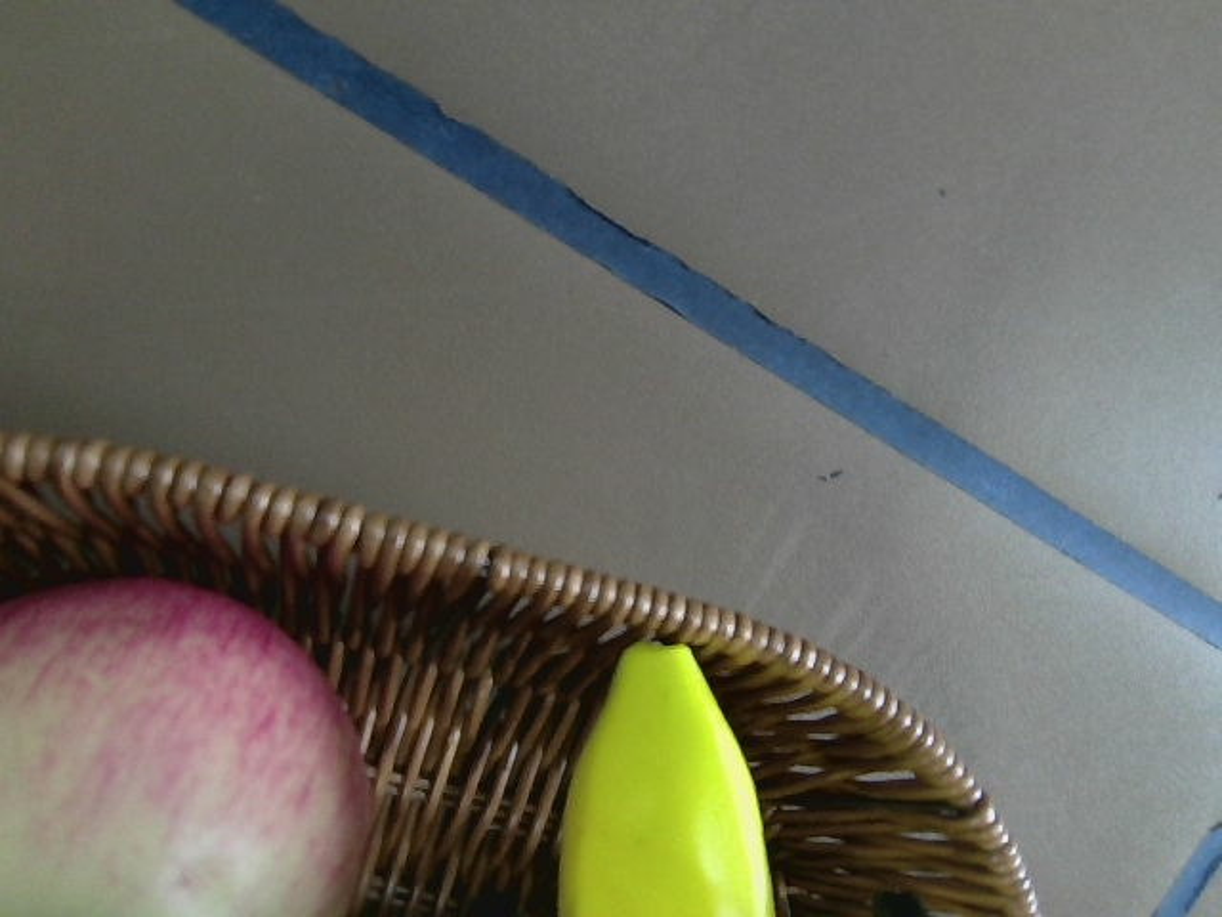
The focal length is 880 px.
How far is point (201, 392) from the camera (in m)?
0.17
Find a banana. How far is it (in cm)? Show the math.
Pixel: (663, 830)
Opposite edges: (571, 780), (751, 780)
Size in pixels = 751 - 571 = 180 px
Physical size ≈ 2.8 cm
Depth = focal length × physical size / size in pixels = 880 × 2.8 / 180 = 13.7 cm
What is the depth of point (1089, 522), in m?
0.21
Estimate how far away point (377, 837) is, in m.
0.19
